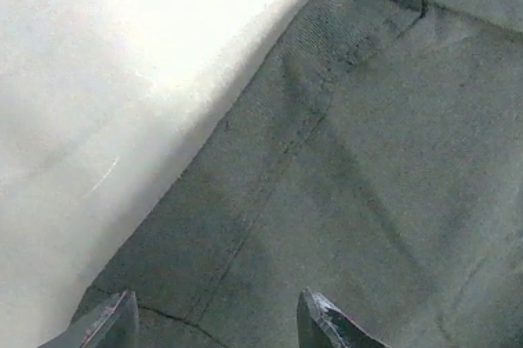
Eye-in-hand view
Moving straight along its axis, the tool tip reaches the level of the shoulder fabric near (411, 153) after 5.3 cm.
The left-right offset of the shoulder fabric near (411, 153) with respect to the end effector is 6.4 cm right.
